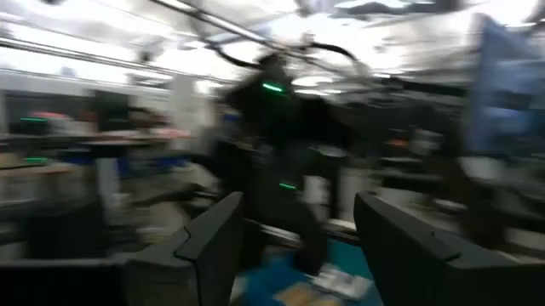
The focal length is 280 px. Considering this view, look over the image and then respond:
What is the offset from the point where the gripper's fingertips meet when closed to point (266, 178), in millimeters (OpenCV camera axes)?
(-17, 1, 134)

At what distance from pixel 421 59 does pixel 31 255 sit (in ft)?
15.079

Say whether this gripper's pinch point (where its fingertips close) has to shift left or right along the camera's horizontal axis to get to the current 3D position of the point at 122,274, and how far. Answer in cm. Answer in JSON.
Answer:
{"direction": "left", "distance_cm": 3.0}

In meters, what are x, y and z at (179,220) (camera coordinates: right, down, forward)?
(-1.166, 0.794, 3.349)

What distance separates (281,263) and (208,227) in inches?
20.11

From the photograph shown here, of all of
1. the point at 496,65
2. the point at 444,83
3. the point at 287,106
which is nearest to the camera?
the point at 287,106

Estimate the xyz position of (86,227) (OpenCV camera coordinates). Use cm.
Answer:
(-147.4, 56.3, 213.3)

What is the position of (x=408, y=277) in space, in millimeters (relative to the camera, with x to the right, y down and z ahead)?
(35, 32, 71)

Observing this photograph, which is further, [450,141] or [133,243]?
[133,243]

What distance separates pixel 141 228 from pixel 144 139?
3.428 feet

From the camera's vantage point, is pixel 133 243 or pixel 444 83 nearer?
pixel 444 83

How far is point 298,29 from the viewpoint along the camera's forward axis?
3.878 meters

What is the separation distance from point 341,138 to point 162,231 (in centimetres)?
312.9

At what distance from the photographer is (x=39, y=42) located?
3.799 meters

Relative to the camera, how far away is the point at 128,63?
4270 mm

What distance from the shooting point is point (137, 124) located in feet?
10.800

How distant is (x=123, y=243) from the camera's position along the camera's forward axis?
2.674m

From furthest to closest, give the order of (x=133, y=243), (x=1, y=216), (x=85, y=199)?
(x=133, y=243), (x=85, y=199), (x=1, y=216)

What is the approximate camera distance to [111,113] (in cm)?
289.4

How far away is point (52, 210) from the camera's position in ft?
6.362

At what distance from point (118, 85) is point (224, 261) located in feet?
16.357

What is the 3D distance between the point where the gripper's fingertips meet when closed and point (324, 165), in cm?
21.7

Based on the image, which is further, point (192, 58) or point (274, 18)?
point (192, 58)

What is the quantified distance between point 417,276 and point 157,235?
3239 mm

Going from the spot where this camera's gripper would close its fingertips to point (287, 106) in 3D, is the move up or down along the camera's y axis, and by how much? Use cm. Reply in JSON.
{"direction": "up", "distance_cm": 6.7}

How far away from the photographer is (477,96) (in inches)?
34.23

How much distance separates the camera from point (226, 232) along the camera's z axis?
78 mm
